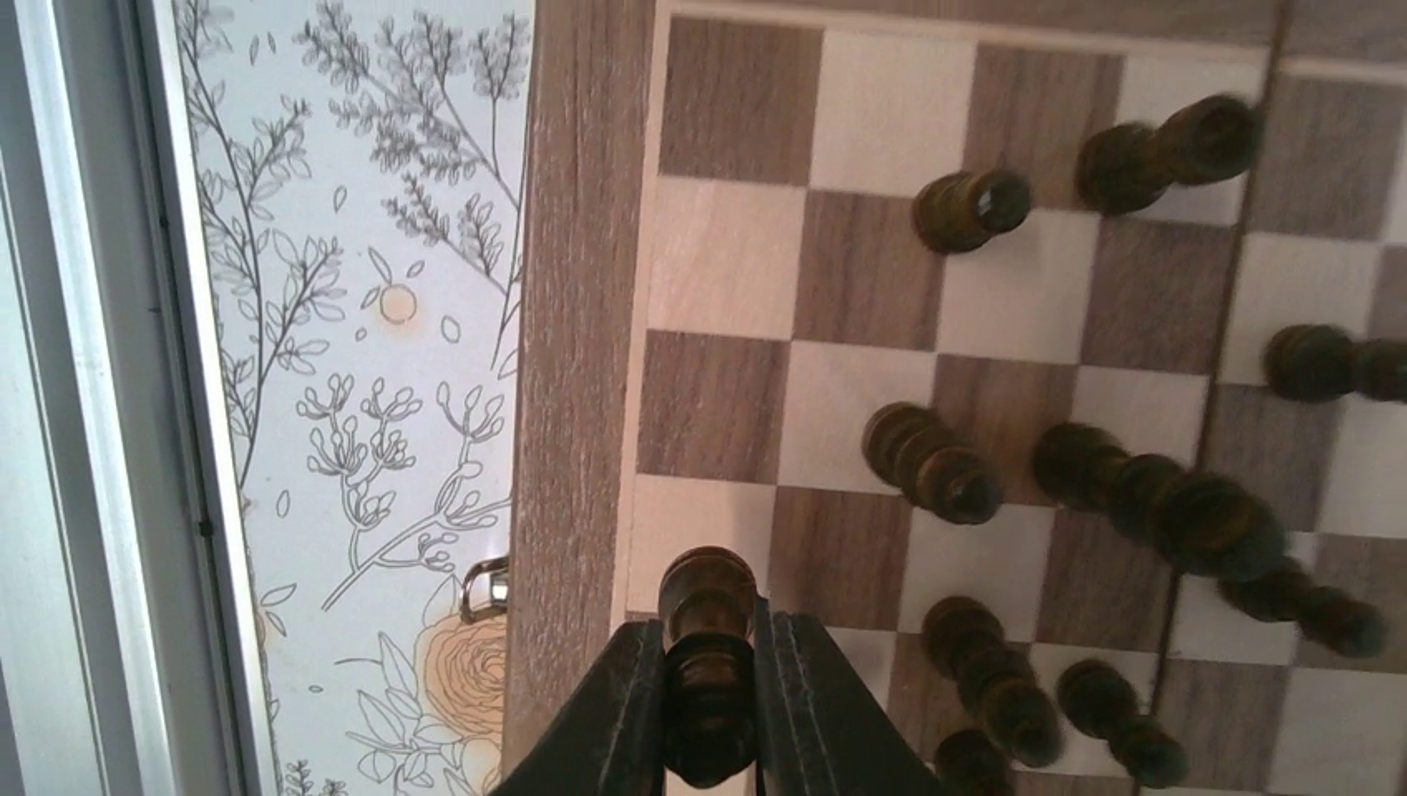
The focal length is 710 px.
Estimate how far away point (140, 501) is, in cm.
17.6
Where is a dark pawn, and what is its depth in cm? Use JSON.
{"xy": [1140, 156], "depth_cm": 12.3}
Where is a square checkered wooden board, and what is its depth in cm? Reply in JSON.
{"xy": [808, 322], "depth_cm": 14.7}
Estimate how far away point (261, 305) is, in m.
0.171
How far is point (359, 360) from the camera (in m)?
0.172
